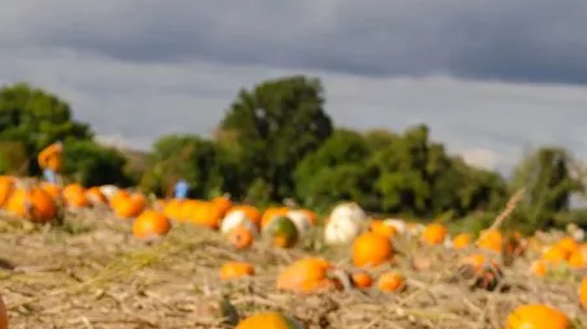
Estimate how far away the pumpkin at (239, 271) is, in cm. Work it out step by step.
Edge pixels: (219, 270), (254, 270)
Actual span ≈ 32.9 cm
Apparent span = 254 - 219 = 35 px
Focal length ≈ 1120 px
Depth = focal length · actual span / apparent span = 1120 · 32.9 / 35 = 1052.8 cm
